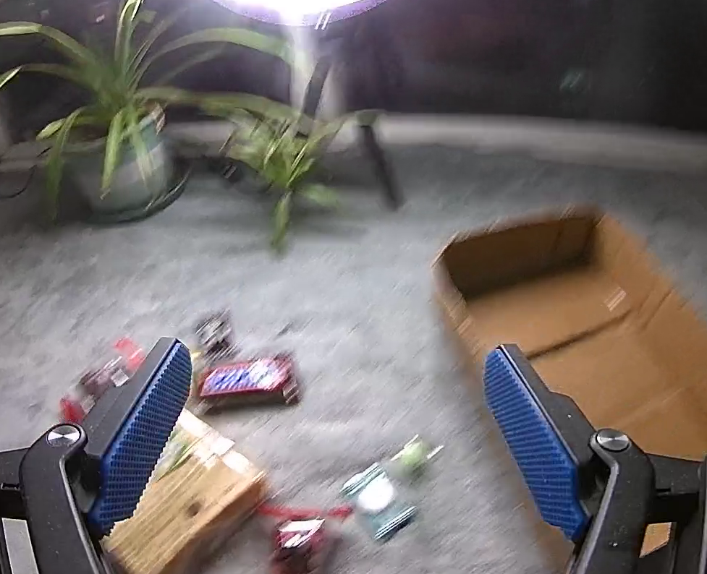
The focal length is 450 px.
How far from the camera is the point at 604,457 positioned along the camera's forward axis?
7.4 centimetres

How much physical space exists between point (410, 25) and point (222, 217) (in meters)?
0.327

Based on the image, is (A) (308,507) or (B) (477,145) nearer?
(A) (308,507)

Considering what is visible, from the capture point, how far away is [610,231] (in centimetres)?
33.7

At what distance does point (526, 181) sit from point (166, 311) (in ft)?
1.361

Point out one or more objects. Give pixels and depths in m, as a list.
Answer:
- flat tan packet (180, 502): 0.234 m
- open cardboard box (600, 343): 0.323 m
- large potted plant (122, 134): 0.394 m

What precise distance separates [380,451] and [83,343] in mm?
283

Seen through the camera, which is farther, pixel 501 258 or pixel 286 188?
pixel 286 188

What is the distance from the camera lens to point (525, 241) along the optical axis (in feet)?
1.162

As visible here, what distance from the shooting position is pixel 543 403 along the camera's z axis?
9.4 centimetres

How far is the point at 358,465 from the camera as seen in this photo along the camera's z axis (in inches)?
11.13

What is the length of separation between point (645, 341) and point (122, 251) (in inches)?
20.68

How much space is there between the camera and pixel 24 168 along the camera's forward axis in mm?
636

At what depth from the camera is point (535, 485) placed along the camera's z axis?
0.290 feet

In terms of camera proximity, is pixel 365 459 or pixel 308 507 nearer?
pixel 308 507

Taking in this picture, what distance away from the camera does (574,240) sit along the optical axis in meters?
0.365

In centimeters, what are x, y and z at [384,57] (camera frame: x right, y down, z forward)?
(4.2, -29.0, 51.5)

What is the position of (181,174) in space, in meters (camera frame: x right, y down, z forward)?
(-0.221, -0.141, 0.532)
